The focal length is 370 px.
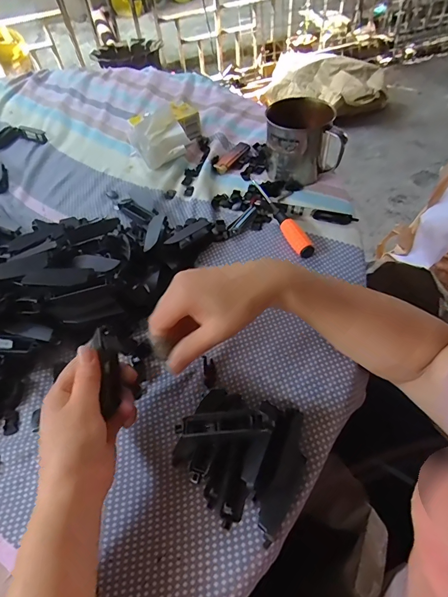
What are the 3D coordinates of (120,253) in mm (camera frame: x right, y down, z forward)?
(-116, -50, 417)

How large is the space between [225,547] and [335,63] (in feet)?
8.699

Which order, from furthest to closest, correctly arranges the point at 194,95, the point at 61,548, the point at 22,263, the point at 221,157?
the point at 194,95, the point at 221,157, the point at 22,263, the point at 61,548

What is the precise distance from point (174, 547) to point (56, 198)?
0.506 metres

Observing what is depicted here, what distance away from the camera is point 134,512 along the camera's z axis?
0.304 meters

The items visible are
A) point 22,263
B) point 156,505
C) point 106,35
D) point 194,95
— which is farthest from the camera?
point 106,35

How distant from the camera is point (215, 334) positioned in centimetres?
30.5

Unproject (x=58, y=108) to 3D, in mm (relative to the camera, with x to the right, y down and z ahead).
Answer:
(-337, -387, 756)

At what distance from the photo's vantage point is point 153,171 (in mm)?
598

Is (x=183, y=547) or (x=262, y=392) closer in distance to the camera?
(x=183, y=547)

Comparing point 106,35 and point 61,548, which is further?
point 106,35

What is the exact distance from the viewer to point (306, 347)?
384 millimetres

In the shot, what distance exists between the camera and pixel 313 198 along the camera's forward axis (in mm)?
532

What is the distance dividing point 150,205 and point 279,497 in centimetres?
40.2

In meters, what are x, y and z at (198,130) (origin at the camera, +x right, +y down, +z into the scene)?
(-0.045, -0.292, 0.646)

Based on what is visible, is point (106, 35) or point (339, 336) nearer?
point (339, 336)

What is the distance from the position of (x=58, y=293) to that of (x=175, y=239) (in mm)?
153

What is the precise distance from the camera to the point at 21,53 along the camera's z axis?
78.95 inches

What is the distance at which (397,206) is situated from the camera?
5.819 ft

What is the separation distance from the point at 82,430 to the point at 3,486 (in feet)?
0.422

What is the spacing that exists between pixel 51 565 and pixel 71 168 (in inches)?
22.47

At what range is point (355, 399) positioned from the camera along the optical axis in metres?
0.353

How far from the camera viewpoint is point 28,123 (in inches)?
28.98
